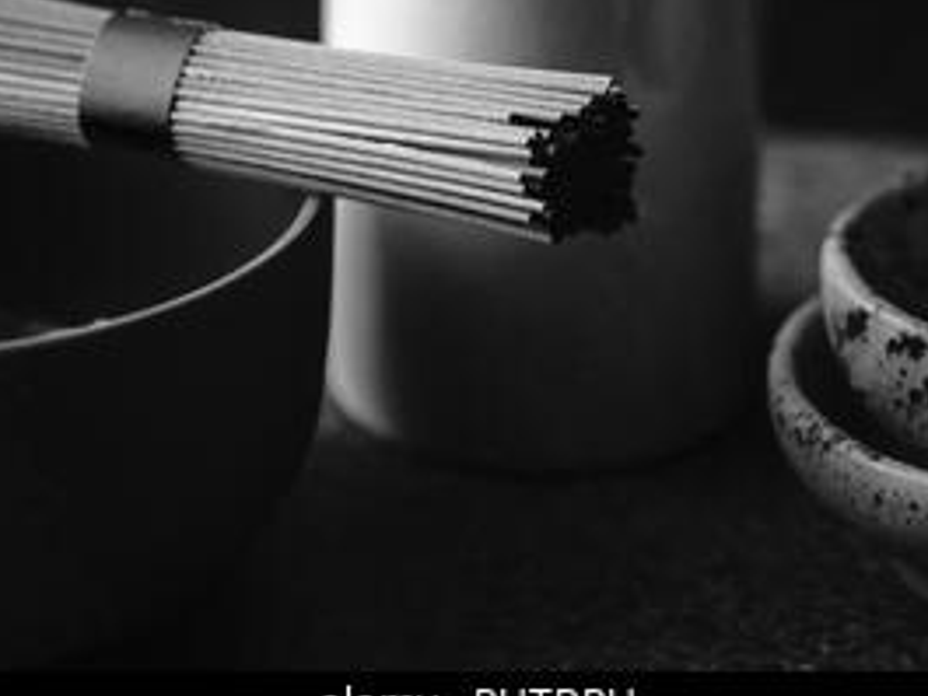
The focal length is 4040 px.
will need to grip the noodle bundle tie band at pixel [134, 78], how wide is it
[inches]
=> Approximately 0.7 inches.
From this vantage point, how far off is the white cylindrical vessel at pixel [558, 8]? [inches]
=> Estimated at 34.1 inches.
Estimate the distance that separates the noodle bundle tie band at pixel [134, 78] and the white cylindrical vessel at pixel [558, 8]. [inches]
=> About 3.8 inches, straight-line.
